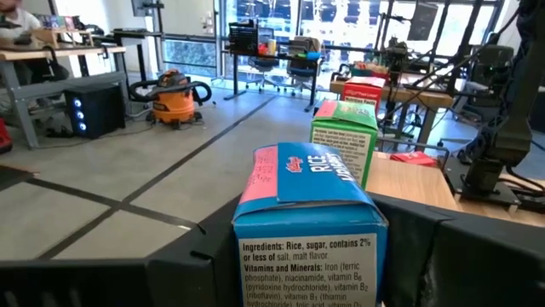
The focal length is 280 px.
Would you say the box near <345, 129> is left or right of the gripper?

Right.

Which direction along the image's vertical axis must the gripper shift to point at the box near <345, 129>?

Up.

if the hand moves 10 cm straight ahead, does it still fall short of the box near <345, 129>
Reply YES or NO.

NO.

